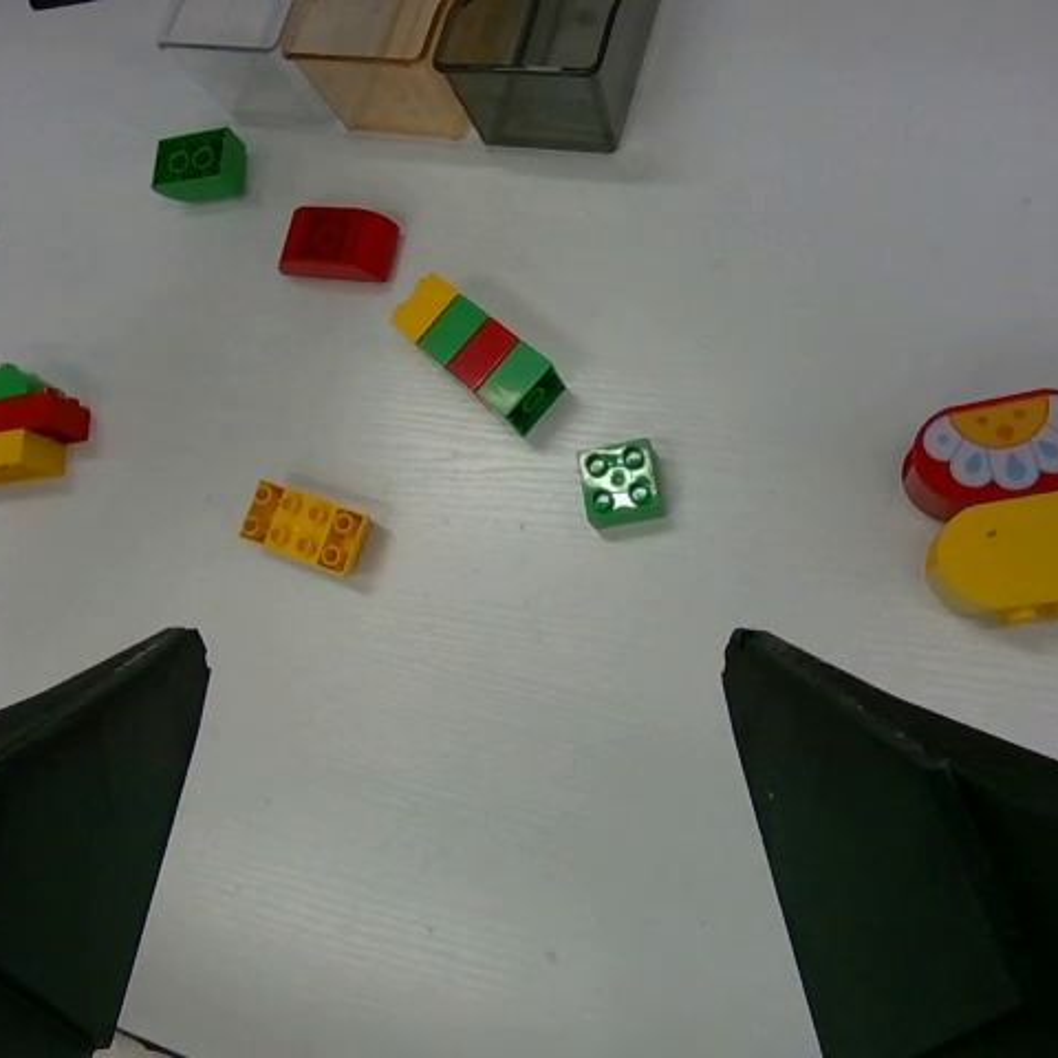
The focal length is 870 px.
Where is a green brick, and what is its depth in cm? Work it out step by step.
Pixel: (199, 166)
Edge pixels: (199, 133), (199, 201)
Size in the image = 201 - 133 = 68 px
Actual size ≈ 3.8 cm
Distance from the camera = focal length * actual size / size in the image = 870 * 3.8 / 68 = 48.6 cm
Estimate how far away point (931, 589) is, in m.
0.337
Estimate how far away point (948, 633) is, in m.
0.332
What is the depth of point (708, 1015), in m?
0.332
